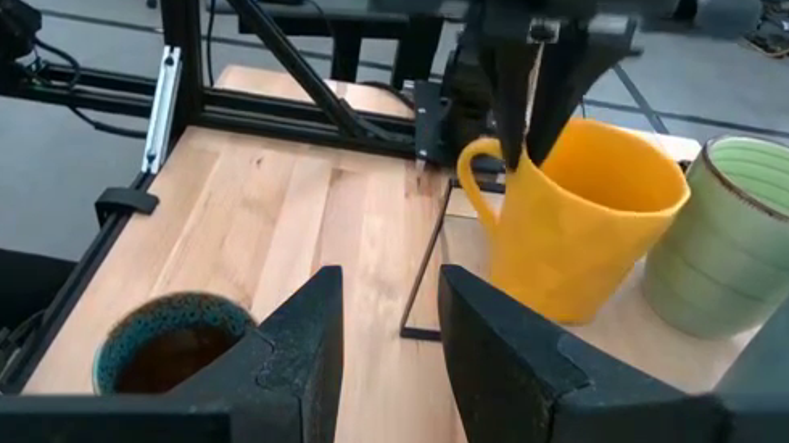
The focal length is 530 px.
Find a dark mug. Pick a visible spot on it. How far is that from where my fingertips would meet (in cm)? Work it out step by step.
Where the fingertips would meet: at (398, 284), depth ≈ 10.9 cm
Dark mug: at (177, 334), depth ≈ 35.2 cm
Forward = object depth − fingertip depth = 35.2 − 10.9 = 24.3 cm
Right of the fingertips ≈ -12.5 cm
Down from the fingertips ≈ 7.5 cm
Total distance = √(forward² + right² + down²) = √(24.3² + (-12.5)² + 7.5²) = 28.3 cm
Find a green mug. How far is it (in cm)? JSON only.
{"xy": [778, 221], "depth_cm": 25.4}
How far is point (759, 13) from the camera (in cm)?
25.0
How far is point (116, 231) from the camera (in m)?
0.53
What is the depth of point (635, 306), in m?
0.34
